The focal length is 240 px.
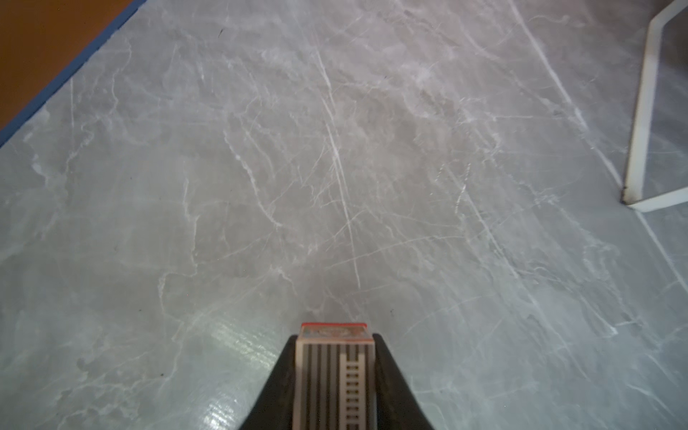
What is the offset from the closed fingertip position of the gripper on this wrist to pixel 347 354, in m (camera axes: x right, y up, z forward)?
(0.005, 0.007, -0.016)

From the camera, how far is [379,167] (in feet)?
0.60

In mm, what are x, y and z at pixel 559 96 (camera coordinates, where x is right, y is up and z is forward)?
(194, 92, 208)

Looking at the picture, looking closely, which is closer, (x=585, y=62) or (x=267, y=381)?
(x=267, y=381)

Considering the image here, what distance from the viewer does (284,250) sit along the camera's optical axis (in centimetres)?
16.3

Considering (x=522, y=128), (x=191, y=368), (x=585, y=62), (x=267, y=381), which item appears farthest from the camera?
(x=585, y=62)

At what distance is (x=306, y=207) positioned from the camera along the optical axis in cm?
17.2

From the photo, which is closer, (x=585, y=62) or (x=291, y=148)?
(x=291, y=148)

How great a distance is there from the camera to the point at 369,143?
0.617ft

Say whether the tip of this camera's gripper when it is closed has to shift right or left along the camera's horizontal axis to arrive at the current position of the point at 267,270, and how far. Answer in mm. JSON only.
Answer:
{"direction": "left", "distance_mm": 44}

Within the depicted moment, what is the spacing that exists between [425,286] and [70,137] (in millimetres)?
276

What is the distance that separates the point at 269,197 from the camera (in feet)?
0.57

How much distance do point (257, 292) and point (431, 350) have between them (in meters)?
0.12

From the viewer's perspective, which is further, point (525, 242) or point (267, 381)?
point (525, 242)

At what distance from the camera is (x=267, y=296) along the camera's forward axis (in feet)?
0.51

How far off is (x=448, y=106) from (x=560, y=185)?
0.335 feet

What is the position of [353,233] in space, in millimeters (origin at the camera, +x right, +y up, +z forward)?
(13, -15, 168)

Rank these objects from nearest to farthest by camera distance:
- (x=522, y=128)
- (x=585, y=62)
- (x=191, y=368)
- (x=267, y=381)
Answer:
(x=267, y=381), (x=191, y=368), (x=522, y=128), (x=585, y=62)

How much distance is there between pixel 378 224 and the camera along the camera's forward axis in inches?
6.72

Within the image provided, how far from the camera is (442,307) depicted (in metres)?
0.16

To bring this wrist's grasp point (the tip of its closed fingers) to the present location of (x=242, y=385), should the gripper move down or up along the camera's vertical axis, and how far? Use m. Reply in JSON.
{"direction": "down", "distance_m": 0.045}

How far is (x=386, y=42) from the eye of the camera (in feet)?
0.71

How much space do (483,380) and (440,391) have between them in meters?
0.03

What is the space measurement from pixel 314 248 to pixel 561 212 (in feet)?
0.60

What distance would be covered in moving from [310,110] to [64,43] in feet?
0.68

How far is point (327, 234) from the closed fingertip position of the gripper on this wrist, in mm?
81

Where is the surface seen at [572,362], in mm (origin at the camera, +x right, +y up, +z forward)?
(149, -90, 151)
